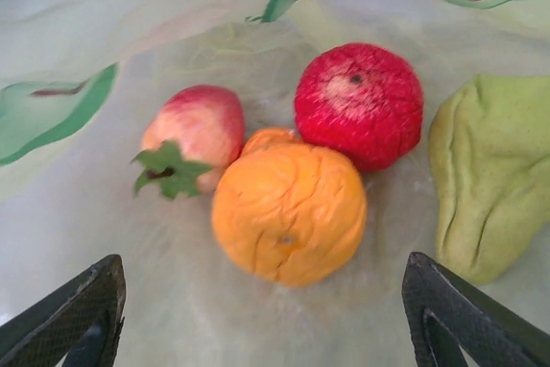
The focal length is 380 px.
Prompt: If a person described the green pear as being to the left of the red apple here, did they make an error?
Response: Yes.

Prompt: Which is horizontally closer to the image's left edge, the red apple or the green pear?
Response: The red apple.

